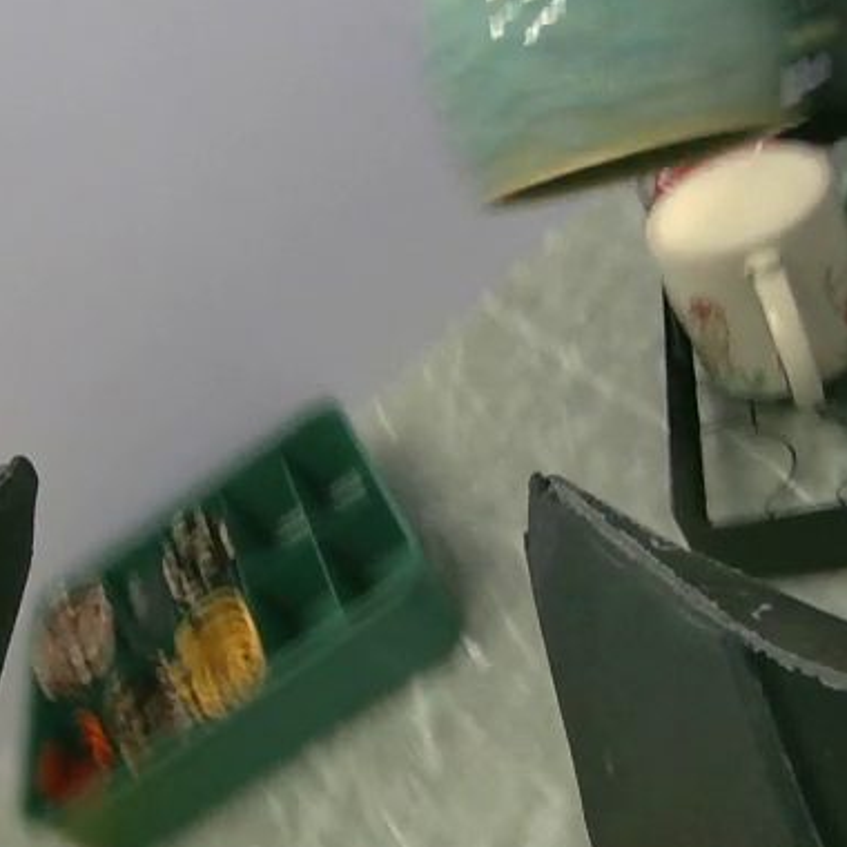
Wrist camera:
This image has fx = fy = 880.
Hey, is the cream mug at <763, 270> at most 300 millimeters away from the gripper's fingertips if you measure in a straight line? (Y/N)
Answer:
N
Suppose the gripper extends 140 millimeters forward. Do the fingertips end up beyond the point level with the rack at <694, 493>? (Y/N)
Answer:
N
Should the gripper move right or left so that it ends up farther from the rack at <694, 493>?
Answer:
left
